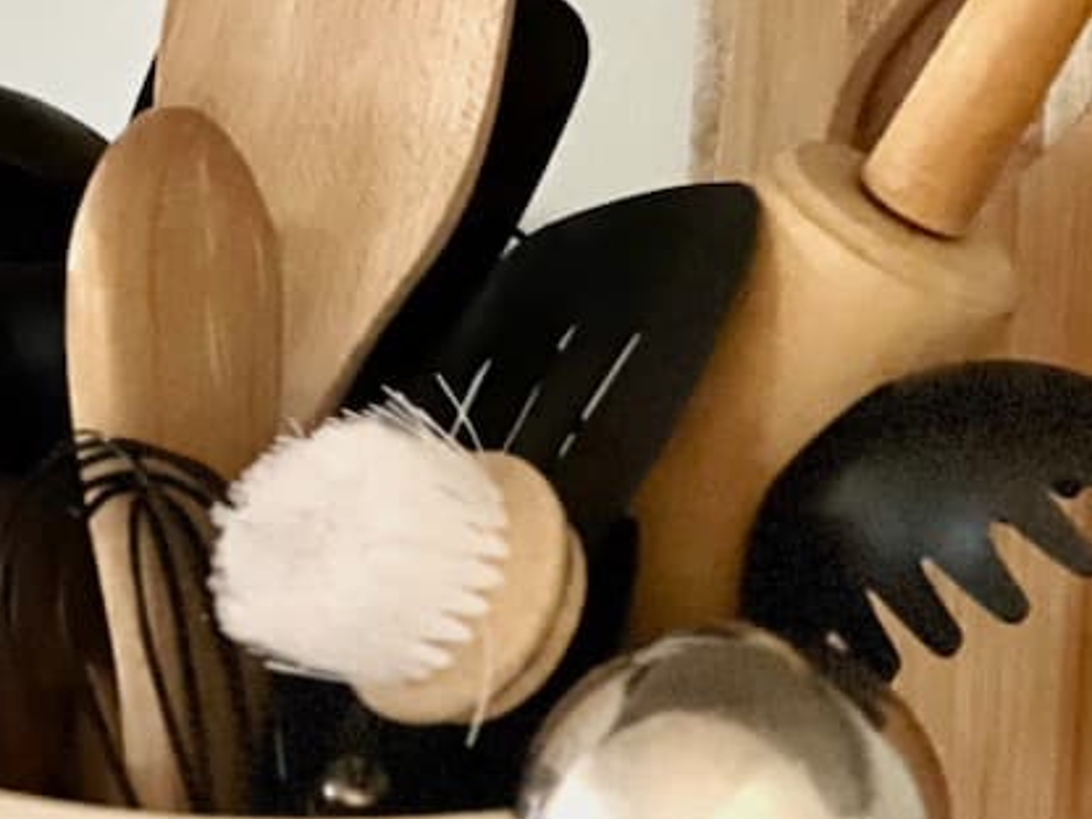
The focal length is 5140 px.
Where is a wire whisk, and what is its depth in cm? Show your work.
Location: (158, 612)
Edge pixels: (74, 434), (187, 809)
Apparent size = √((187 - 74)² + (809 - 434)²) = 392 px
Actual size ≈ 7.3 cm
Depth = focal length × actual size / apparent size = 5140 × 7.3 / 392 = 95.7 cm
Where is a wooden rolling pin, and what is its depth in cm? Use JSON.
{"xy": [891, 234], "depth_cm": 93.9}
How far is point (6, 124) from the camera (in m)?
1.000
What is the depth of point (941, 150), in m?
0.933
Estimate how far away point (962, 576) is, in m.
0.927
